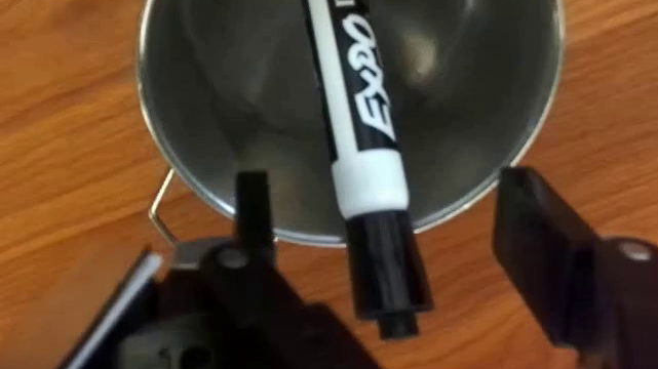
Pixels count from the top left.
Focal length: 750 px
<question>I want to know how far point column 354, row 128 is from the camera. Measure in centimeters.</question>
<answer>Roughly 17.3 centimeters.</answer>
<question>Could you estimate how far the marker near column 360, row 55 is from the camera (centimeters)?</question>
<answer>Roughly 17.9 centimeters.</answer>
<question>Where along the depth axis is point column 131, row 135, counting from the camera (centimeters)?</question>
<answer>Roughly 24.0 centimeters.</answer>
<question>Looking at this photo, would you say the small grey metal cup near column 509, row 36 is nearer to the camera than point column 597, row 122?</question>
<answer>Yes.</answer>
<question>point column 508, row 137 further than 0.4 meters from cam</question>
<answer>No.</answer>
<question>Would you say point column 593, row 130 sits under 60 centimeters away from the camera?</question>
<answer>Yes.</answer>
